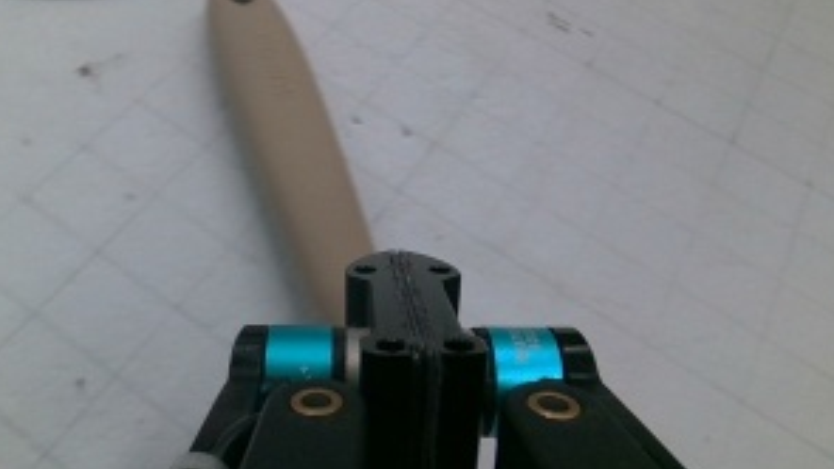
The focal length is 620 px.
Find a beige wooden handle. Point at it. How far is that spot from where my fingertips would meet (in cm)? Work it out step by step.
Where the fingertips would meet: pixel (389, 317), depth ≈ 11.4 cm
Beige wooden handle: pixel (272, 88), depth ≈ 16.1 cm
Ahead = object depth - fingertip depth = 16.1 - 11.4 = 4.7 cm
Right of the fingertips ≈ -2.6 cm
Down from the fingertips ≈ -5.7 cm
Distance = √(ahead² + right² + down²) = √(4.7² + (-2.6)² + (-5.7)²) = 7.8 cm
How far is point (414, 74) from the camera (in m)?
0.18
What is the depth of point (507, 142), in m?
0.17
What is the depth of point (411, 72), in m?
0.18
